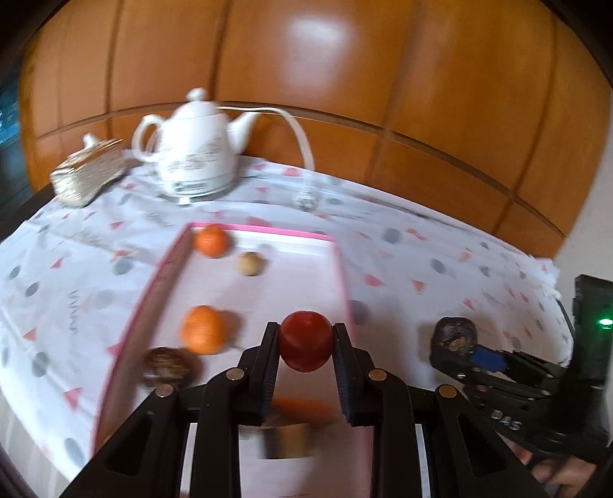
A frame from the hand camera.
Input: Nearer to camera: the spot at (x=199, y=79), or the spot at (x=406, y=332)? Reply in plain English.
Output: Between the spot at (x=199, y=79) and the spot at (x=406, y=332), the one that comes first in depth is the spot at (x=406, y=332).
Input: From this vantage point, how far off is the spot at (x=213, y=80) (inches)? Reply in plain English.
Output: The depth of the spot at (x=213, y=80) is 14.2 in.
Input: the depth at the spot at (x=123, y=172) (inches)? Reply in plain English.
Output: The spot at (x=123, y=172) has a depth from the camera of 16.2 in.
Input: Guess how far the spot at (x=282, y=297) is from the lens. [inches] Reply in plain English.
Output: The z-distance from the camera to the spot at (x=282, y=297) is 9.5 in.
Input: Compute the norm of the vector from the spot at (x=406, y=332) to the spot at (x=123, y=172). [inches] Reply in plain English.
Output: Going straight from the spot at (x=406, y=332) to the spot at (x=123, y=172) covers 25.8 in.
